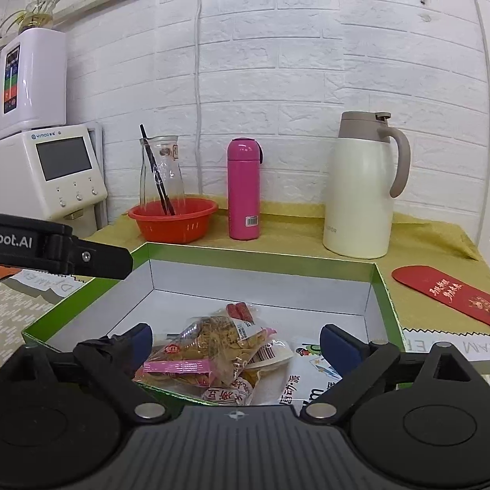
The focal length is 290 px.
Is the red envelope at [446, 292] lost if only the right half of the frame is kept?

no

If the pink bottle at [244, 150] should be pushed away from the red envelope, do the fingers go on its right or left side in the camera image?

right

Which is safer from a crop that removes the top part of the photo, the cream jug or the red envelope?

the red envelope

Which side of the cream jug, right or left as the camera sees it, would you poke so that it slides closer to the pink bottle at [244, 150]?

right

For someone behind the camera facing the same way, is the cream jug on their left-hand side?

no

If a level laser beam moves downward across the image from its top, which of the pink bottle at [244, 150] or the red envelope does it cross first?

the pink bottle

